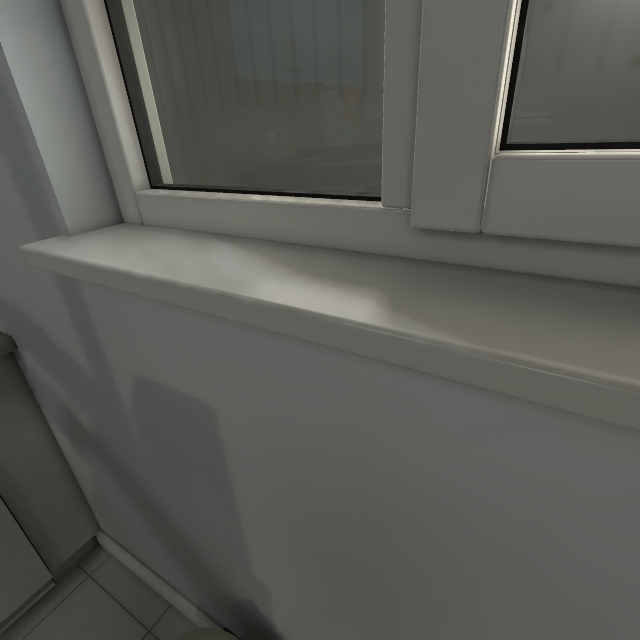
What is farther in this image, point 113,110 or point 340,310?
point 113,110

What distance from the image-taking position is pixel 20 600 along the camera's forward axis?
1.067 meters

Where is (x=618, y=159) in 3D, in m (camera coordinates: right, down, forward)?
(0.200, -0.108, 0.256)

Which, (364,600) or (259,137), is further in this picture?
(259,137)

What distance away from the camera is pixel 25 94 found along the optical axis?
47.8 cm

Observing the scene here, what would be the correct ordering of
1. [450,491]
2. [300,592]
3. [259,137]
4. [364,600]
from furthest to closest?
[259,137] > [300,592] > [364,600] > [450,491]

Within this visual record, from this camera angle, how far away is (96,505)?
3.835ft

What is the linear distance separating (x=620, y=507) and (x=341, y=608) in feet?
1.597

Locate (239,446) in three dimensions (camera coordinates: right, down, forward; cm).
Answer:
(-11.7, 18.5, 55.8)

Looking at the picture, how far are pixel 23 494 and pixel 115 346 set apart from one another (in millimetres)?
750

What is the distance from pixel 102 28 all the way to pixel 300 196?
34.3 centimetres

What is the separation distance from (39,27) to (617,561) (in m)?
0.834

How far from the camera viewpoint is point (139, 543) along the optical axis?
1093 millimetres

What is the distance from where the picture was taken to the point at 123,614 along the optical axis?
44.44 inches

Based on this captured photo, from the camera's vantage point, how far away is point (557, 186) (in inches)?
11.01

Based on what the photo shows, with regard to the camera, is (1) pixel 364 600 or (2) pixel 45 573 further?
(2) pixel 45 573

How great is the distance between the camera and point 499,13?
0.840 feet

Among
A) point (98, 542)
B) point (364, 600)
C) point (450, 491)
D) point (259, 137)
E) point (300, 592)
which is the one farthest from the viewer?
point (259, 137)

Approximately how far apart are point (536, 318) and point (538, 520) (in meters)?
0.196

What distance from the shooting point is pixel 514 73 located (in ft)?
0.962

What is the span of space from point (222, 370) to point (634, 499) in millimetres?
424

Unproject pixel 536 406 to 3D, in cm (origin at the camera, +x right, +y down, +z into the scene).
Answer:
(16.6, 6.6, 29.3)

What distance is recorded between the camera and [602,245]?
0.980ft
